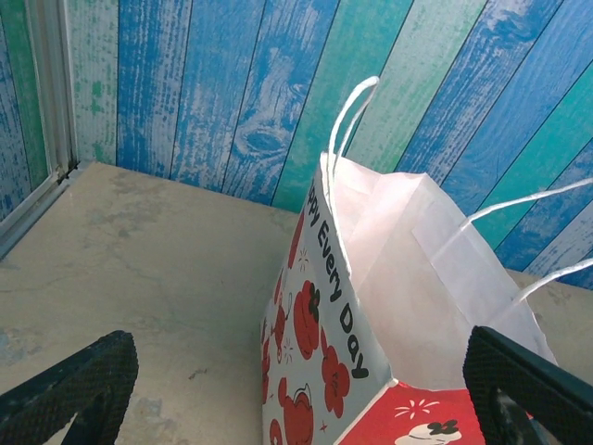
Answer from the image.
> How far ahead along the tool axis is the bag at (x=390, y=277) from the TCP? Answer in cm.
About 25.4 centimeters.
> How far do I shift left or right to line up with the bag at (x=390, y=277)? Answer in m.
0.098 meters to the right.
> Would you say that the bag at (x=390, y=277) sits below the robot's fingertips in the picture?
No.
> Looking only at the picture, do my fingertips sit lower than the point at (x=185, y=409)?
No.
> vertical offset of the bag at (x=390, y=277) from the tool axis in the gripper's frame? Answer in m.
0.159 meters down.
